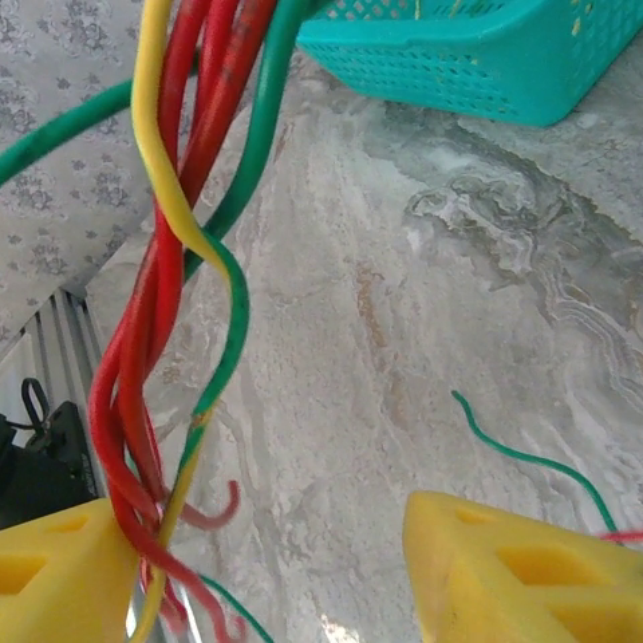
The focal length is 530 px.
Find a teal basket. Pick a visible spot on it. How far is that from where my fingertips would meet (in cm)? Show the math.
Where the fingertips would meet: at (270, 520), depth: about 9.3 cm
Teal basket: at (517, 60), depth: about 25.1 cm
Forward = object depth - fingertip depth = 25.1 - 9.3 = 15.8 cm
Right of the fingertips: about 12.1 cm
Down from the fingertips: about -16.2 cm
Total distance = sqrt(forward^2 + right^2 + down^2) = sqrt(15.8^2 + 12.1^2 + (-16.2)^2) = 25.7 cm
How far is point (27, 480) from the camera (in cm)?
38.0
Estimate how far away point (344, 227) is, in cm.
38.2
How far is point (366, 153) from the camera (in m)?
0.408
